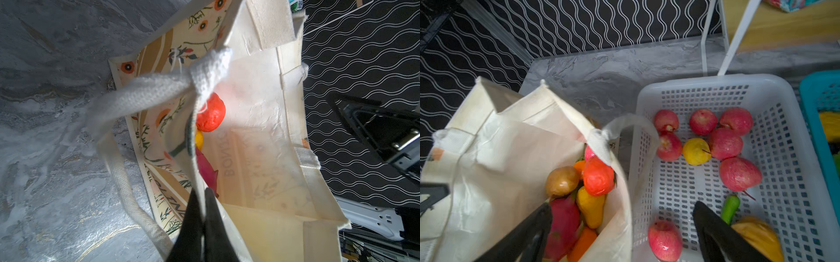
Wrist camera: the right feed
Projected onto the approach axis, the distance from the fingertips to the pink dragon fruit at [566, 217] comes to 11.5cm.
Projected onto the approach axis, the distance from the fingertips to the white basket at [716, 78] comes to 23.7cm.
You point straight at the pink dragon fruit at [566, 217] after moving 10.5cm left and 18.0cm down.
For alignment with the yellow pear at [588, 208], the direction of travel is left.
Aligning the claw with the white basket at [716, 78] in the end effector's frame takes 18.8cm right and 3.7cm up.
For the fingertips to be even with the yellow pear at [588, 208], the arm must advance 14.1cm.
